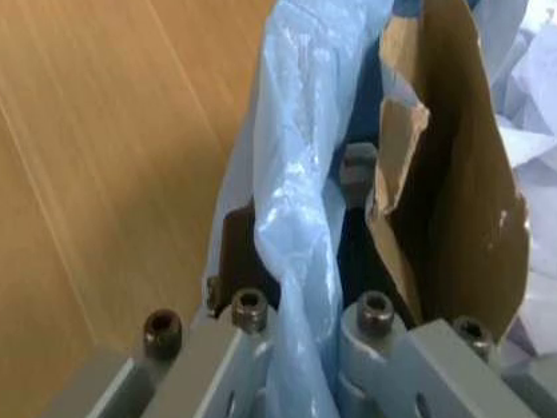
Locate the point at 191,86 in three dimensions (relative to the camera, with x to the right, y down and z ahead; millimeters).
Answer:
(-79, -83, 385)

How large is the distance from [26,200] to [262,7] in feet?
0.828

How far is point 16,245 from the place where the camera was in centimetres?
31.7

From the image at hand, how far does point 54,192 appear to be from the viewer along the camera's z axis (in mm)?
333

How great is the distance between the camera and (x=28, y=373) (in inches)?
11.86

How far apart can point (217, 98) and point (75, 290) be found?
171 millimetres

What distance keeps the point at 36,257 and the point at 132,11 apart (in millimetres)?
184

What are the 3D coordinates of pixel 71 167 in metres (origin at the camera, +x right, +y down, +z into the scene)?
(-0.169, -0.025, 0.341)

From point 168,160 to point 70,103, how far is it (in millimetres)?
91

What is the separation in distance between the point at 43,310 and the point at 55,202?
6.4cm

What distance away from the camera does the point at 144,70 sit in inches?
14.84

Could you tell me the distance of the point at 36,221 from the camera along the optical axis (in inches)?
12.79

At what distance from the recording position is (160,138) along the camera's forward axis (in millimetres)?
366

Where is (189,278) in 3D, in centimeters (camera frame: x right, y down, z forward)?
(-7.3, 4.2, 34.6)

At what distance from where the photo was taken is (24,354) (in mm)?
303

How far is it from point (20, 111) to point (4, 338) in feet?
0.451

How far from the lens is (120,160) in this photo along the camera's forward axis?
352 mm

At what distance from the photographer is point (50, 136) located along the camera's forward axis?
13.46 inches
